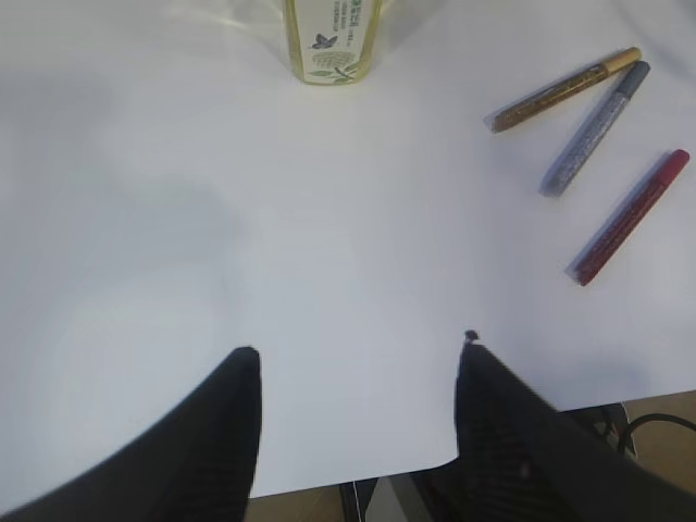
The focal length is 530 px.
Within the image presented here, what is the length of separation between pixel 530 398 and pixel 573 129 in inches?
14.70

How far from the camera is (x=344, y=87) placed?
41.2cm

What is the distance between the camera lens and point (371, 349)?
1.289 ft

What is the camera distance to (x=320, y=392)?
388mm

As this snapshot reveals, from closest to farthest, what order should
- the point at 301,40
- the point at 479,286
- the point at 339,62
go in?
1. the point at 301,40
2. the point at 339,62
3. the point at 479,286

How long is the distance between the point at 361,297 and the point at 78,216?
0.700 ft

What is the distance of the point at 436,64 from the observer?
0.42 meters

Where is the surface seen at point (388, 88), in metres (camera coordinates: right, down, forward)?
(0.031, -0.120, 0.414)

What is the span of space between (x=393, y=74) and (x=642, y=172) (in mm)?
208

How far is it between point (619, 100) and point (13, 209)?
0.46 m

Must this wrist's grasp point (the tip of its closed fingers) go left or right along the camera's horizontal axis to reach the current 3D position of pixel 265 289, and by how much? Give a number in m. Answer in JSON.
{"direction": "left", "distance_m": 0.063}

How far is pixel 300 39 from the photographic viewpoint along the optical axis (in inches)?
13.25

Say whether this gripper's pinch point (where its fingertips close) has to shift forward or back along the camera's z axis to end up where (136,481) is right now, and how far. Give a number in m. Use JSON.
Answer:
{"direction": "back", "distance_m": 0.050}

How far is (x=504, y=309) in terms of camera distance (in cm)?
40.2

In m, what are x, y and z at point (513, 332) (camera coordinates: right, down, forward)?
(0.123, 0.066, 0.401)

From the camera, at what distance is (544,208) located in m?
0.41

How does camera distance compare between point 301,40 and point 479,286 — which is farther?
point 479,286

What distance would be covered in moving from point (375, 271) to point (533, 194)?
0.14 metres

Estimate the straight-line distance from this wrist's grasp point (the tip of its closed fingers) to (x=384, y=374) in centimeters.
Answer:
28.0

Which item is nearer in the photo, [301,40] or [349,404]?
[301,40]

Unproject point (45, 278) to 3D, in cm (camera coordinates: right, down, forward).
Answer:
(-21.6, 2.5, 38.4)

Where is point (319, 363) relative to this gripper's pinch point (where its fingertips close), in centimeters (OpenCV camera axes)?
(-2.4, 5.6, 26.9)

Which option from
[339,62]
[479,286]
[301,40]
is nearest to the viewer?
[301,40]

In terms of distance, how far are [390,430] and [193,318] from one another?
164 mm

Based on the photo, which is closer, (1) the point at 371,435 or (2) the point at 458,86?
(1) the point at 371,435

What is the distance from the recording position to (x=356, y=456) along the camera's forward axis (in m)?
0.39

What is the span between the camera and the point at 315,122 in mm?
408
